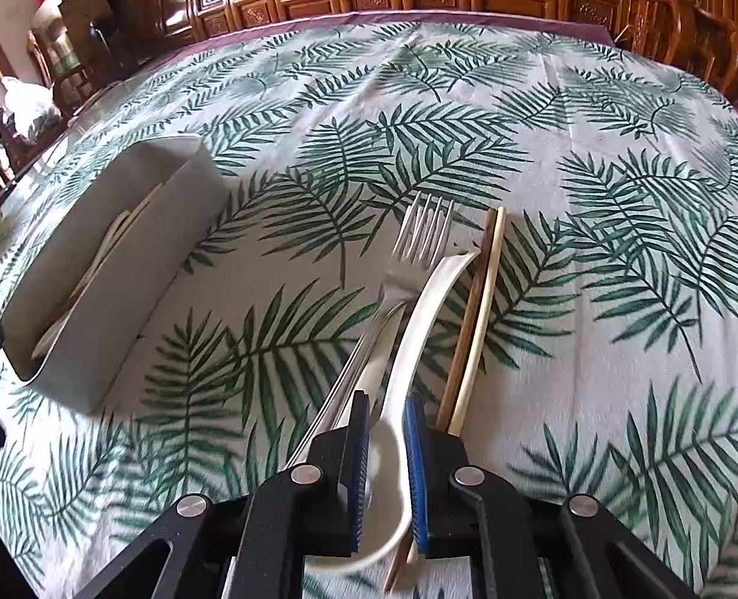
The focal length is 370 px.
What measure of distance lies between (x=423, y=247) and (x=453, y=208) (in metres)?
0.04

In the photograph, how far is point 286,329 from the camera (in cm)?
19.1

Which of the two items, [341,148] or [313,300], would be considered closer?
[313,300]

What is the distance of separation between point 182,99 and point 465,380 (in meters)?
0.54

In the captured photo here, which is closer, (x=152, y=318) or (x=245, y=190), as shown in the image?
(x=152, y=318)

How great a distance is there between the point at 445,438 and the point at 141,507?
169mm

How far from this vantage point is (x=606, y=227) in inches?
7.62

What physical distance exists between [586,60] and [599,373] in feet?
1.41

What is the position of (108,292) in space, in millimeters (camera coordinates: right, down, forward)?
(-154, -6, 178)

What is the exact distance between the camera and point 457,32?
414mm

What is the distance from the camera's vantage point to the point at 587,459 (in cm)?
12.9

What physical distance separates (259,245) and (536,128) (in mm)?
233

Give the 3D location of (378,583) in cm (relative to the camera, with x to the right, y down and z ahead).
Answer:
(0.2, 11.5, 11.8)

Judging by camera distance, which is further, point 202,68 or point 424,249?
point 202,68

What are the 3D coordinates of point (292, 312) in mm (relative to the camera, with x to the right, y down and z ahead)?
(-41, 7, 196)

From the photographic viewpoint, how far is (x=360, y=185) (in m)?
0.24

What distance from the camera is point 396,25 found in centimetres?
45.2

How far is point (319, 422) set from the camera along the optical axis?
160 mm

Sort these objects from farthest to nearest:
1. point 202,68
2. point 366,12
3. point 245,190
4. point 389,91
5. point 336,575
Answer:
point 366,12
point 202,68
point 389,91
point 245,190
point 336,575

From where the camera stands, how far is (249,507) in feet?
0.24

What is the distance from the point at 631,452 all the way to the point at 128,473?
0.847 ft

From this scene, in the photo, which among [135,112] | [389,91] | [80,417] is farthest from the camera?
[135,112]

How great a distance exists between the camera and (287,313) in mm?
197
